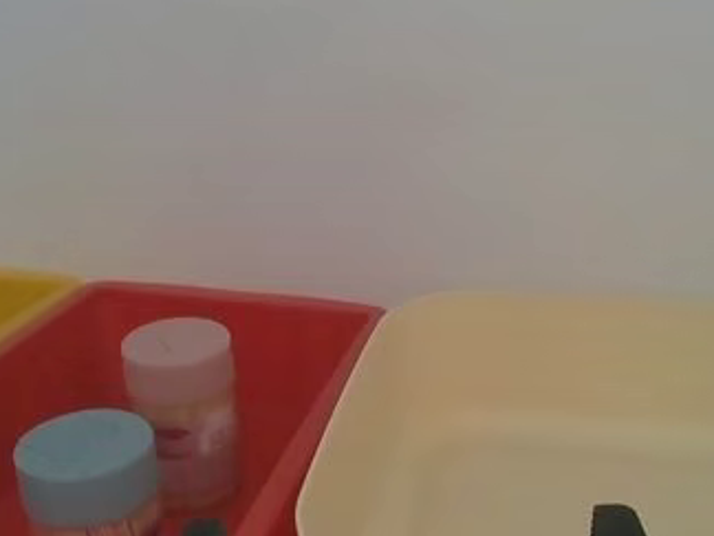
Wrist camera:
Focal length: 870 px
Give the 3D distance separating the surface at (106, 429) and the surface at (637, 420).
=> 28.0 centimeters
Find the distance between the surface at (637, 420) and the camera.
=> 45.5 centimeters
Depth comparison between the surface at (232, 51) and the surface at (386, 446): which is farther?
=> The surface at (232, 51)
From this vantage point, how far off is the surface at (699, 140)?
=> 44.9 centimeters
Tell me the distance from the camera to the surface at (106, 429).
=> 31.4 centimeters
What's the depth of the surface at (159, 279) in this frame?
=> 56.3 centimeters
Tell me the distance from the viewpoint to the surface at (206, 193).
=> 53.7 centimeters
